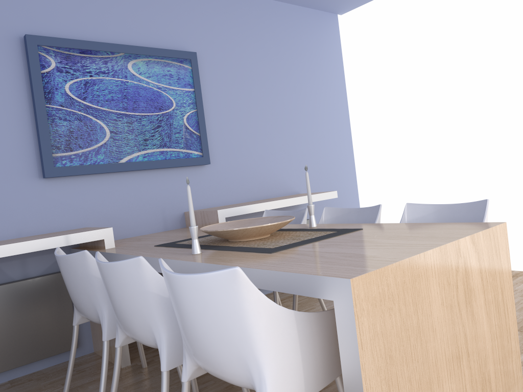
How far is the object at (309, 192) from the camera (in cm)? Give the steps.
Endpoints: (306, 165), (313, 227)
Real size ≈ 34.4 cm
Size in the image = √((313 − 306)² + (227 − 165)²) = 62 px
Focal length ≈ 450 px
Depth = focal length × real size ÷ size in the image = 450 × 34.4 ÷ 62 = 249.7 cm
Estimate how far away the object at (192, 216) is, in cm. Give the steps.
Endpoints: (187, 177), (196, 254)
Real size ≈ 34.5 cm
Size in the image = √((196 − 187)² + (254 − 177)²) = 78 px
Depth = focal length × real size ÷ size in the image = 450 × 34.5 ÷ 78 = 199.0 cm
